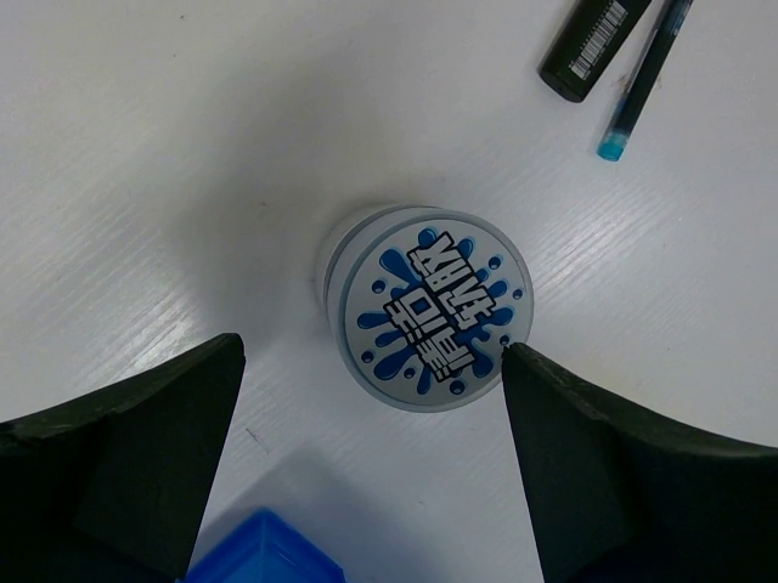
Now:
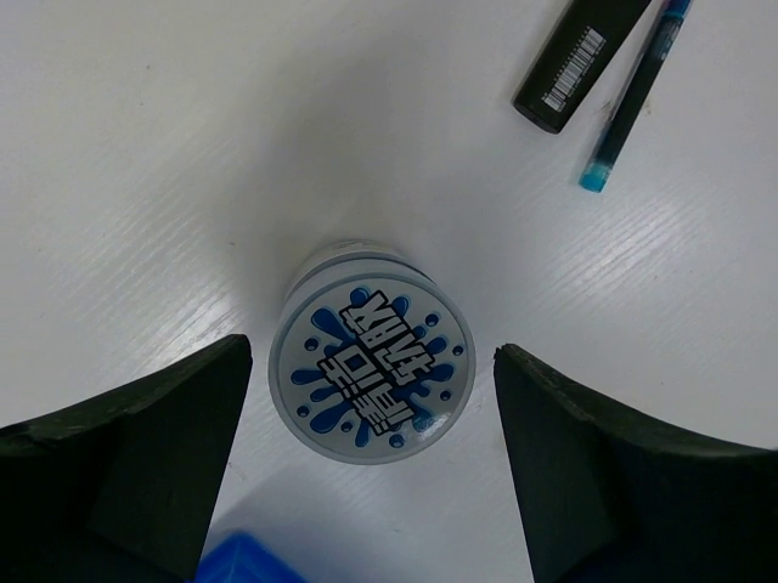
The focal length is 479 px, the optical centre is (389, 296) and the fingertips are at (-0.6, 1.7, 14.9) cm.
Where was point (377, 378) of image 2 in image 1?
[440, 322]
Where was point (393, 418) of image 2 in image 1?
[454, 363]
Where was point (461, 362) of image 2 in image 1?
[520, 306]
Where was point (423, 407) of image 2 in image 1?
[483, 352]
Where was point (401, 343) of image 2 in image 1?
[465, 286]
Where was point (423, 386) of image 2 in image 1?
[484, 331]
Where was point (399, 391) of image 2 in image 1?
[461, 336]
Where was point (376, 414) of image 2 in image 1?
[438, 360]
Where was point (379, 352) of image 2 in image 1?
[444, 295]
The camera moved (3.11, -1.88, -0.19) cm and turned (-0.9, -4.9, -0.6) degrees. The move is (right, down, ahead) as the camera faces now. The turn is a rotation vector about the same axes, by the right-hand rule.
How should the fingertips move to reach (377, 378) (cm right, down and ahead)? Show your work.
In image 1: (440, 322)
Lens distortion: small
Corrected for the turn = (440, 322) rotated by (0.9, 4.9, 0.6) degrees = (482, 315)
Shift in x = 482 - 377 = 105 px
Pixels from centre = 482 - 389 = 93 px
Depth = (focal length · move right - pixels from centre · move ahead) / shift = (479 · 3.11 - 93 · (-0.19)) / 105 = (1489.69 - (-17.67)) / 105 = 1507.36 / 105 = 14.4 cm
Right of the camera = (x - centre x) · depth / focal length = (377 - 389) · 14.4 / 479 = -0.4 cm
Down from the camera = (y - centre y) · depth / focal length = (378 - 296) · 14.4 / 479 = 2.5 cm
From the fingertips = (right, down, depth) - fingertips = (-0.4, 2.5, 14.4) - (-0.6, 1.7, 14.9) = (0.2, 0.8, -0.5) cm
If I closed now, would that point be between the fingertips? yes
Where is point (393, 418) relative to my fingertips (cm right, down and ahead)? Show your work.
In image 1: (454, 363)
Lens distortion: small
Corrected for the turn = (454, 363) rotated by (0.9, 4.9, 0.6) degrees = (495, 357)
Shift in x = 495 - 393 = 102 px
Pixels from centre = 495 - 389 = 106 px
Depth = (focal length · move right - pixels from centre · move ahead) / shift = (479 · 3.11 - 106 · (-0.19)) / 102 = (1489.69 - (-20.14)) / 102 = 1509.83 / 102 = 14.8 cm
Right of the camera = (x - centre x) · depth / focal length = (393 - 389) · 14.8 / 479 = 0.1 cm
Down from the camera = (y - centre y) · depth / focal length = (418 - 296) · 14.8 / 479 = 3.8 cm
From the fingertips = (right, down, depth) - fingertips = (0.1, 3.8, 14.8) - (-0.6, 1.7, 14.9) = (0.7, 2.1, -0.1) cm
If I closed now, would that point be between the fingertips? maybe
